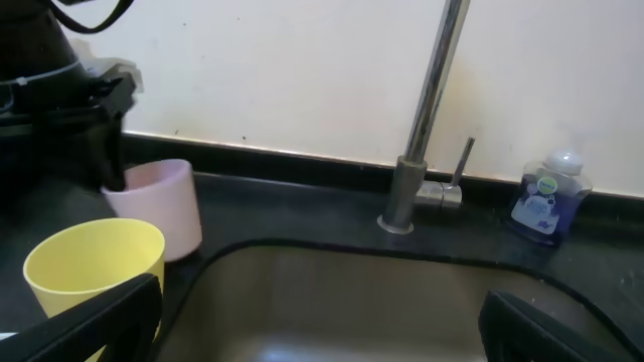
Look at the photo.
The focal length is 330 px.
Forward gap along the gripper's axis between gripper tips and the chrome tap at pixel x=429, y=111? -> Counting only the direction the gripper points, the chrome tap at pixel x=429, y=111 is ahead of the jaw tips by 29.5 centimeters.
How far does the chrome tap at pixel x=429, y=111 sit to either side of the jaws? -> For the fingers to line up with the chrome tap at pixel x=429, y=111, the hand should shift 11.7 centimeters right.
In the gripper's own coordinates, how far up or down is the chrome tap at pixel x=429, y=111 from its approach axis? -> The up/down move of the end effector in its own frame that lines it up with the chrome tap at pixel x=429, y=111 is 2.9 centimeters down.
